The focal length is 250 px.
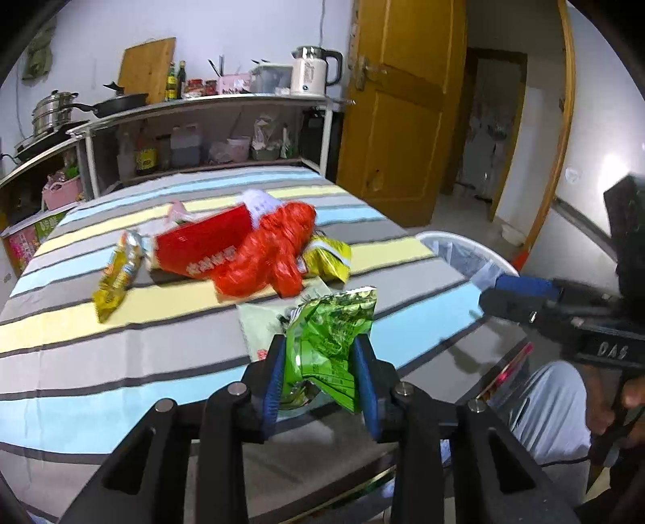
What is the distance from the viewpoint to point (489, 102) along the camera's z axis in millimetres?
2114

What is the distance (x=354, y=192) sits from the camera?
4.100ft

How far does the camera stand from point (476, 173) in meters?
2.753

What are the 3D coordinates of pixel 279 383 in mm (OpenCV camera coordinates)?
(-16, 43, 93)

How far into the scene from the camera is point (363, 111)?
0.975m

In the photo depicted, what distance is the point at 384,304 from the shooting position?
0.674ft

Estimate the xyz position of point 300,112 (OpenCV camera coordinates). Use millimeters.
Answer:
(-105, -919, 1171)

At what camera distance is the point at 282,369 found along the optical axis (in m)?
0.099

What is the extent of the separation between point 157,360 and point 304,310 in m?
0.109

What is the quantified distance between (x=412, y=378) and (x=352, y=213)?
0.856 feet

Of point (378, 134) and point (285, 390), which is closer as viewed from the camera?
point (285, 390)

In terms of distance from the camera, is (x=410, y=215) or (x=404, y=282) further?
(x=410, y=215)

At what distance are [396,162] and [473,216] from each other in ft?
4.741

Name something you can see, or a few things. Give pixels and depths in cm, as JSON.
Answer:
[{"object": "red plastic bag", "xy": [265, 253], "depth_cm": 19.2}, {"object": "red packet", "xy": [193, 250], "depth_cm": 18.1}, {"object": "crumpled green snack bag", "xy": [334, 318], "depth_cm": 12.3}, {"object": "pale wrapper", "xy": [258, 322], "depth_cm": 16.6}]

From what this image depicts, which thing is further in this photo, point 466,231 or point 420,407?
point 466,231

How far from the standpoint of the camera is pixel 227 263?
0.183m

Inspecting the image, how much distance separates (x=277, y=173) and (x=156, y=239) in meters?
0.391

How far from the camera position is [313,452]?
10.5 cm
